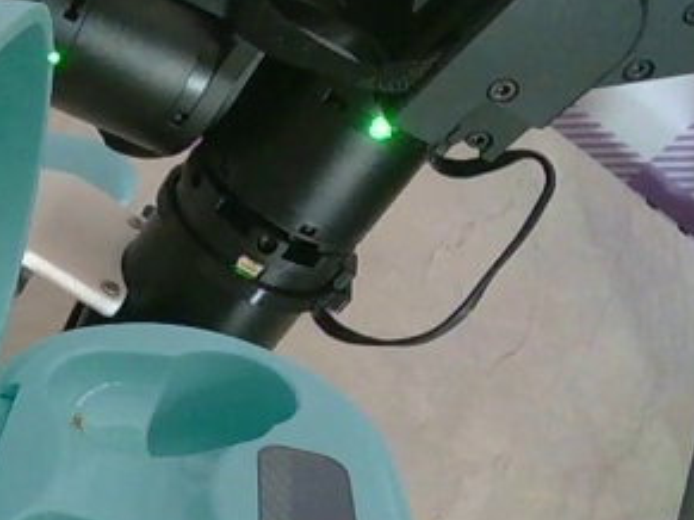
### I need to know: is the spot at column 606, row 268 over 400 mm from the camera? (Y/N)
Y.

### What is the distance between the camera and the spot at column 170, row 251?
272 mm.

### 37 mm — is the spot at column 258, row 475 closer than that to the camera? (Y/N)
N.

